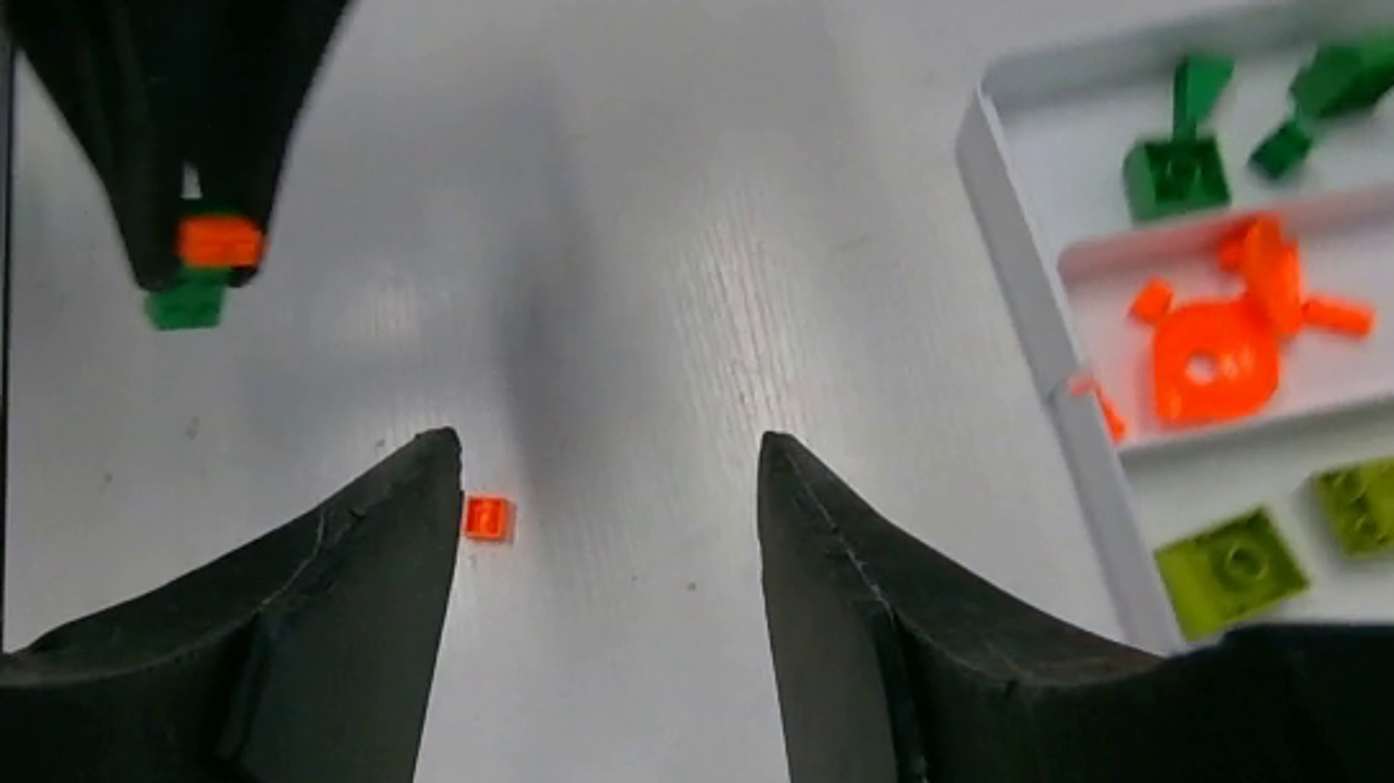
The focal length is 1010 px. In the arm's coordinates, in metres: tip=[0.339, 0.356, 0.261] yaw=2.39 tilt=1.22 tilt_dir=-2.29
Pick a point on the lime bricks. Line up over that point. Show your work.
Lime bricks: pixel (1236, 560)
Going straight down, the gripper lands at: (702, 598)
Error right in the picture ≈ 0.192 m
Error up in the picture ≈ 0.010 m
Picture right, in the arm's axes = (cos(yaw), sin(yaw)) = (cos(2.39), sin(2.39)) = (-0.731, 0.683)
Picture up, in the arm's axes = (-sin(yaw), cos(yaw)) = (-0.683, -0.731)
Move = error right · picture right + error up · picture up = 0.192 · (-0.731, 0.683) + 0.010 · (-0.683, -0.731) = (-0.147, 0.124) m
Target = tip + move = (0.339, 0.356) + (-0.147, 0.124) = (0.192, 0.480) m
Distance to move = √((-0.147)² + 0.124²) = 0.192 m
Lined up to begin with (within 0.02 m)? 0.192 ≥ 0.02, so no
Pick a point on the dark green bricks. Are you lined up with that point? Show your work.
Dark green bricks: pixel (1187, 168)
Going straight down, the gripper lands at: (702, 598)
Error right in the picture ≈ 0.202 m
Error up in the picture ≈ 0.167 m
Picture right, in the arm's axes = (cos(yaw), sin(yaw)) = (cos(2.39), sin(2.39)) = (-0.731, 0.683)
Picture up, in the arm's axes = (-sin(yaw), cos(yaw)) = (-0.683, -0.731)
Move = error right · picture right + error up · picture up = 0.202 · (-0.731, 0.683) + 0.167 · (-0.683, -0.731) = (-0.262, 0.016) m
Target = tip + move = (0.339, 0.356) + (-0.262, 0.016) = (0.077, 0.372) m
Distance to move = √((-0.262)² + 0.016²) = 0.262 m
Lined up (within 0.02 m)? 0.262 ≥ 0.02, so no
